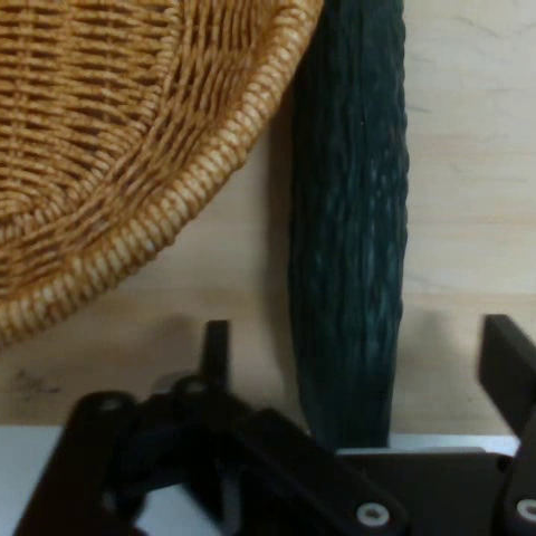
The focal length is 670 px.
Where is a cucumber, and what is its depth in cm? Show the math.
Position in the image: (351, 223)
Edges: (291, 222), (406, 225)
Span in the image = √((406 − 291)² + (225 − 222)²) = 115 px
True span ≈ 3.4 cm
Depth = focal length × true span / span in the image = 670 × 3.4 / 115 = 19.8 cm
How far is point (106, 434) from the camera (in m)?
0.124
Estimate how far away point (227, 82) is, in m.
0.219
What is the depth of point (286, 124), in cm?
22.9
